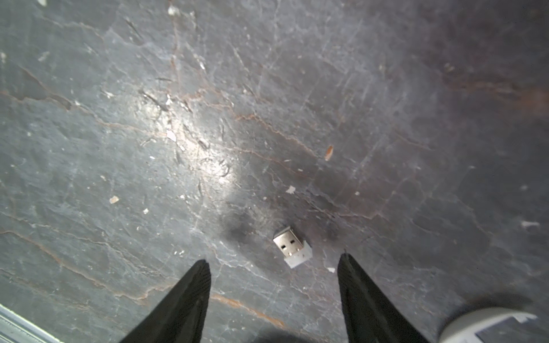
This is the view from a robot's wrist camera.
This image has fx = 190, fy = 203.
**Give the depth of the wireless mouse receiver at (292,248) relative to the camera.**
About 10.8 cm

**What's the distance to pixel (337,230) from the camera position?**
About 10.2 cm

**Depth check: is pixel (72,164) in front of pixel (67,264) from the camera's point of view? Write 1 for yes and 0 for no.**
1

